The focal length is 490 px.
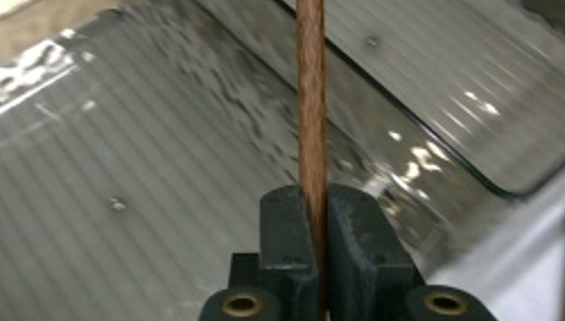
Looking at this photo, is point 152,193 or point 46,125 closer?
point 152,193

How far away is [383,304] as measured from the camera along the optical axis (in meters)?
0.072

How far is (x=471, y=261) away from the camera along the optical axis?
0.237 metres

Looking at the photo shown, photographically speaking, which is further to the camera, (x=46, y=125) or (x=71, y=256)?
(x=46, y=125)

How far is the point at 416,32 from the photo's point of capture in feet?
1.034

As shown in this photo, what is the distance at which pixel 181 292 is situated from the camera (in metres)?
0.226

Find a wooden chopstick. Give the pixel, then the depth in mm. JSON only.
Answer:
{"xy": [310, 57], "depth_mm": 96}

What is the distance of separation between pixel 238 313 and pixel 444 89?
25.4 cm

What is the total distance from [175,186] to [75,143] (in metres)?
0.065

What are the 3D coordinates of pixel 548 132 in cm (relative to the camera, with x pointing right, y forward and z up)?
(14.7, 27.5, 1.5)

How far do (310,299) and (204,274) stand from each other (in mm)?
167

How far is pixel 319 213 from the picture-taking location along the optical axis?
0.308ft

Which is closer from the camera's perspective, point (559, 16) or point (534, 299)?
point (534, 299)

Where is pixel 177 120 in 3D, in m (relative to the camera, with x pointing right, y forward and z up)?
(-0.060, 0.279, 0.022)

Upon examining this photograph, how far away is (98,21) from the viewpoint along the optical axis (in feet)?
1.052

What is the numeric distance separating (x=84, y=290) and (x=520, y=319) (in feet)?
0.667

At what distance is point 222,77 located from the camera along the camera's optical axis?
0.804 feet

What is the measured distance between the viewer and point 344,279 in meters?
0.080
